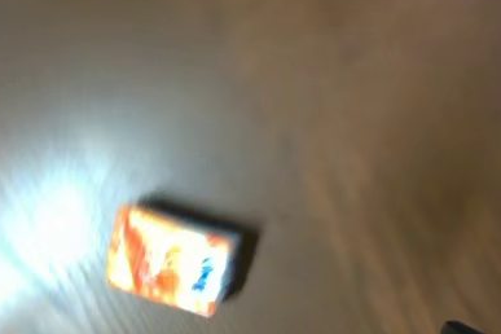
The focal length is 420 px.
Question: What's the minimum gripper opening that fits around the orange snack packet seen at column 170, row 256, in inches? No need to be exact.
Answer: approx. 2 in

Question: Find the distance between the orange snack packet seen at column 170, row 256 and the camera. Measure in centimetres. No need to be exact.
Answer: approx. 25 cm

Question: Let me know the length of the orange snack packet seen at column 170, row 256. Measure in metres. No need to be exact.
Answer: approx. 0.08 m

